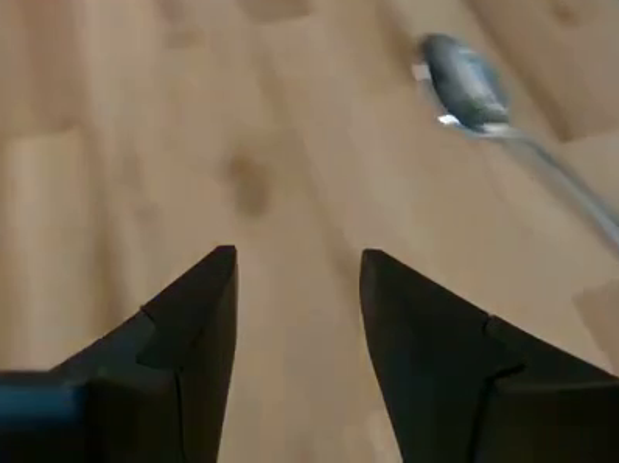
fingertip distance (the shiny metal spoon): 208 millimetres.
